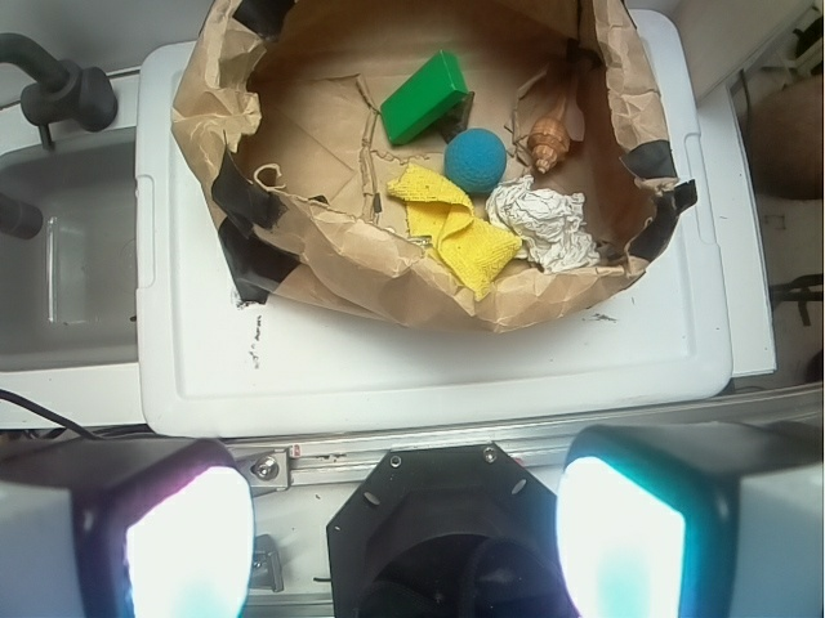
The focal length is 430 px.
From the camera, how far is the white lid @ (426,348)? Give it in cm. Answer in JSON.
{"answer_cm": 28.6}
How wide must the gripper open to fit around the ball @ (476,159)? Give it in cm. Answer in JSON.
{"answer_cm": 4.1}
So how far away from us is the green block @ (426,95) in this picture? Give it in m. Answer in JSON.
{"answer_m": 0.273}
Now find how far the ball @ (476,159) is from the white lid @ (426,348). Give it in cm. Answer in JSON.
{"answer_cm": 12.7}
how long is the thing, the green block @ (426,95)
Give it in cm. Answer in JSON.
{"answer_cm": 6.4}
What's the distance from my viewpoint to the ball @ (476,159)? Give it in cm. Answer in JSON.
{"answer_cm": 27.0}
